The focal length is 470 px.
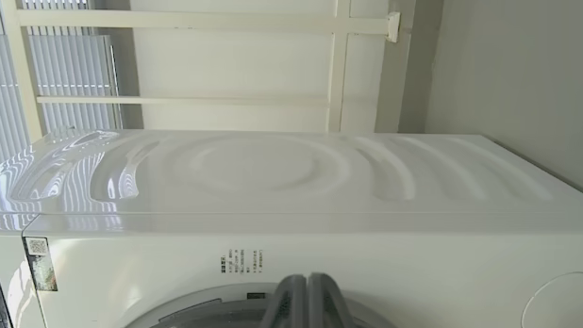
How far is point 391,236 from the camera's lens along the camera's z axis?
470 millimetres

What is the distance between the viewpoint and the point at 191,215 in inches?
18.68

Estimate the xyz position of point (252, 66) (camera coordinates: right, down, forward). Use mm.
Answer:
(-101, -248, 1216)

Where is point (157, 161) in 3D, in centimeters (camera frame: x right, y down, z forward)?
(-17.6, -0.3, 60.7)

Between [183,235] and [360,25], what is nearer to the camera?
[183,235]

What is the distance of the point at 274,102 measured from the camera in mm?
1230

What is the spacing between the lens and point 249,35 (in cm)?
119.0

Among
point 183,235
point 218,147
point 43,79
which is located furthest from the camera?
point 43,79

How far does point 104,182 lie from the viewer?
55.0 cm

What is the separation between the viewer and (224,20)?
115.5cm

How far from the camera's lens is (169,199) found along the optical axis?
0.509 m

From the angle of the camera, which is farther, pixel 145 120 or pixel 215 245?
pixel 145 120

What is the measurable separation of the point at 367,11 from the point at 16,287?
3.383ft

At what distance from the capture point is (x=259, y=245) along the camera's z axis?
46.4 cm

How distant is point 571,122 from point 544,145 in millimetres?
70

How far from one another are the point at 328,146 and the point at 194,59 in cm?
65.9

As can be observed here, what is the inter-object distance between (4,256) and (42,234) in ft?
0.172

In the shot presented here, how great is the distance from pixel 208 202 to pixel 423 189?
9.61 inches

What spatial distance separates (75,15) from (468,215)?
3.182 feet

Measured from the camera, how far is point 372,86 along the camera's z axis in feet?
4.209

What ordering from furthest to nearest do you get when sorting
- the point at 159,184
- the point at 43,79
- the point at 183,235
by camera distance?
the point at 43,79
the point at 159,184
the point at 183,235

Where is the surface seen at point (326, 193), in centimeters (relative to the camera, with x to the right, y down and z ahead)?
(3.9, 3.4, 52.0)

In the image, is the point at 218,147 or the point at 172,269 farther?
the point at 218,147
